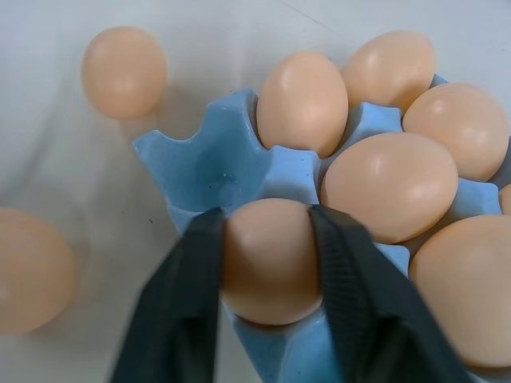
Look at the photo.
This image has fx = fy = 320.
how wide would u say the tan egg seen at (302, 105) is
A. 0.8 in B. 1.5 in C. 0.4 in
B
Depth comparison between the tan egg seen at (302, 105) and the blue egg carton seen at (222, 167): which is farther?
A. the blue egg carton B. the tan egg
A
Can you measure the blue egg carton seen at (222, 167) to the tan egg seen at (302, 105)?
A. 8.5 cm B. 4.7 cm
B
